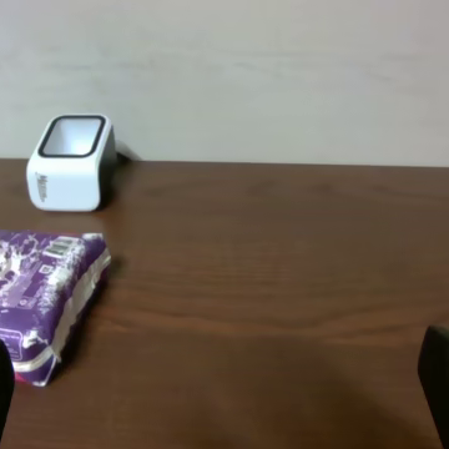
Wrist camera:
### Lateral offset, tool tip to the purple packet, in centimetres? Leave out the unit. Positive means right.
-14.2

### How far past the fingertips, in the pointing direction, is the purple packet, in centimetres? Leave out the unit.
16.6

